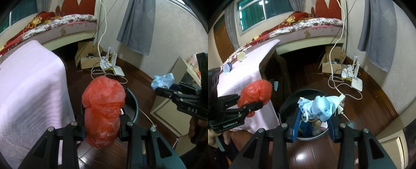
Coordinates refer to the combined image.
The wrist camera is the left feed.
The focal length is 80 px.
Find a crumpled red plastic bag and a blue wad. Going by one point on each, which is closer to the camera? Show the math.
Crumpled red plastic bag: pixel (104, 104), depth ≈ 7.9 cm
Blue wad: pixel (162, 80), depth ≈ 13.9 cm
Compare the depths: 7.9 < 13.9
Answer: crumpled red plastic bag
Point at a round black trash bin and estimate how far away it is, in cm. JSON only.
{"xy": [135, 104], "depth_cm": 31.3}
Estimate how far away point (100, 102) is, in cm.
8.0
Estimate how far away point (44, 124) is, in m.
0.129
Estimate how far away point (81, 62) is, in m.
0.736
